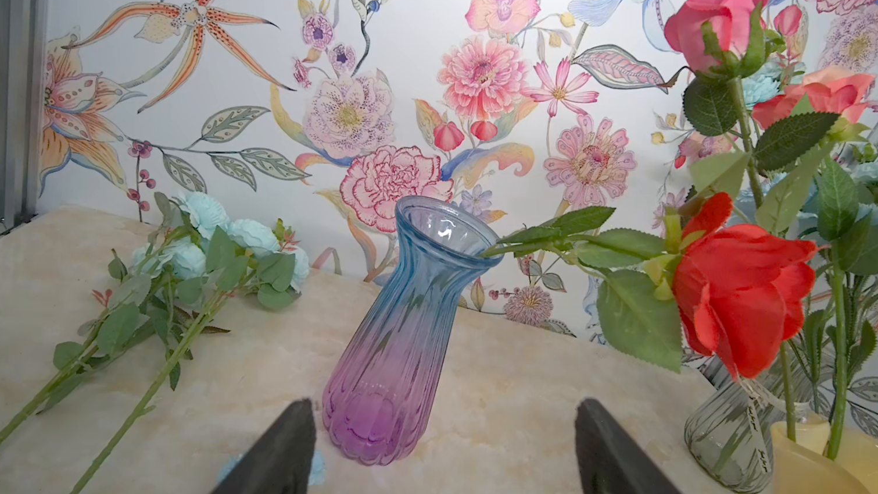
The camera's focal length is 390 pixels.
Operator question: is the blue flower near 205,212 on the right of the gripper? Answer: No
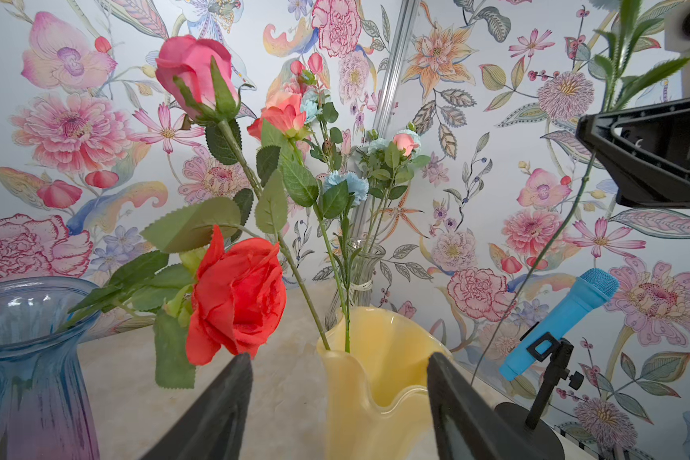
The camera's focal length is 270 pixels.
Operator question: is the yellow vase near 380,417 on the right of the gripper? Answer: Yes
